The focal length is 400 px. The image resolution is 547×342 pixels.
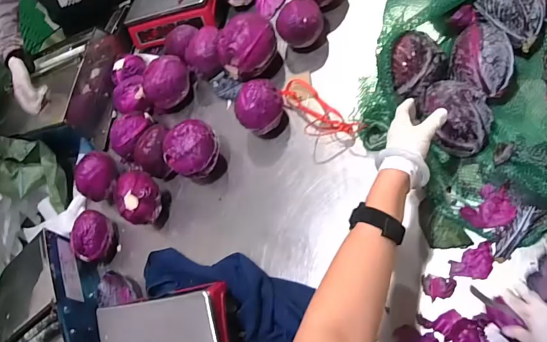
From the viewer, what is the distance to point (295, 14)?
0.74 m

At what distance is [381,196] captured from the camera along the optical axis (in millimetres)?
444

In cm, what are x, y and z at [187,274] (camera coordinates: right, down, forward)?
(-17.3, 19.5, 72.7)

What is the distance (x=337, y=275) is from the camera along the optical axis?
0.40 metres

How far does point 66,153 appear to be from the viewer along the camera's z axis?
1019 millimetres

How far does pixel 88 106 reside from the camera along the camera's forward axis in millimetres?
958

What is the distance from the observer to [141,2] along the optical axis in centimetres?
99.5

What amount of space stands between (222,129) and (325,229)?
31.8 cm

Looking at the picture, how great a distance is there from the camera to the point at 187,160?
733 mm

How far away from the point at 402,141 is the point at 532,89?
322 mm

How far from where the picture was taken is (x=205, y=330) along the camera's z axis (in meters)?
0.56

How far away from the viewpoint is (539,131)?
0.54 m

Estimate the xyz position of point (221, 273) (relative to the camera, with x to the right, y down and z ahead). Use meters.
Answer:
(-0.101, 0.180, 0.686)

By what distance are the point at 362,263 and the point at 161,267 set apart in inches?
19.65

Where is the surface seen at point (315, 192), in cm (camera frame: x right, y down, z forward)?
(7.3, 3.6, 68.8)
